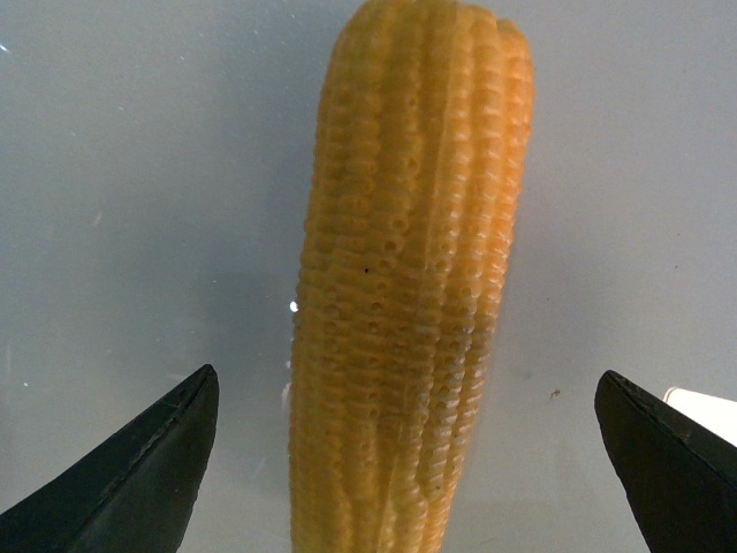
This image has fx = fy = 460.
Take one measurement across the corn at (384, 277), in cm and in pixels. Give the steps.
Real size ≈ 4.5 cm
Edge pixels: (300, 267), (502, 291)
Apparent size = √((502 - 300)² + (291 - 267)²) = 203 px
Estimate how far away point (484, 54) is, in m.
0.087
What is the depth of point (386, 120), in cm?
8.9
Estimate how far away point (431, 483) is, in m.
0.101
